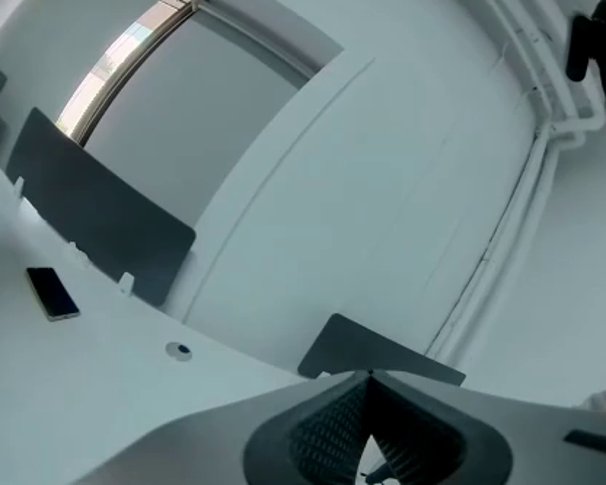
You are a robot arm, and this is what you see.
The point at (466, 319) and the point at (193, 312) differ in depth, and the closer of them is the point at (193, 312).
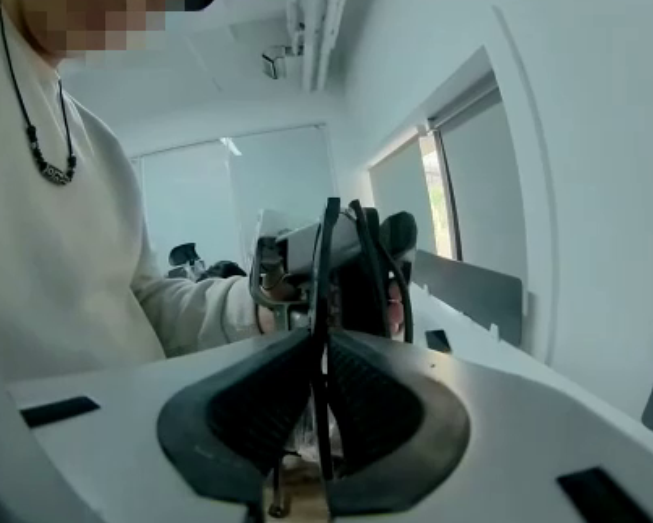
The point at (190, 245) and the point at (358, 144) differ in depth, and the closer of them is the point at (190, 245).
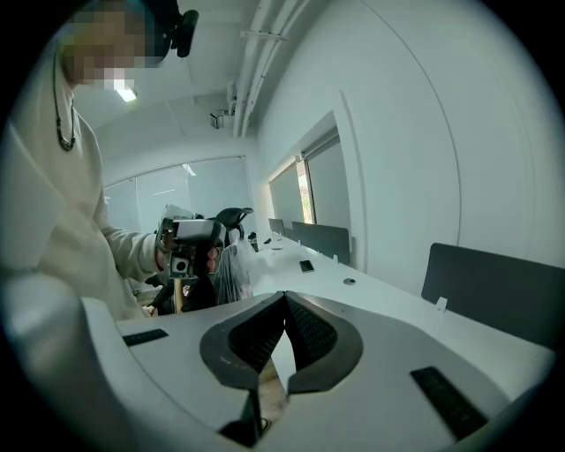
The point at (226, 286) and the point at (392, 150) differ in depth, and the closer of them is the point at (392, 150).
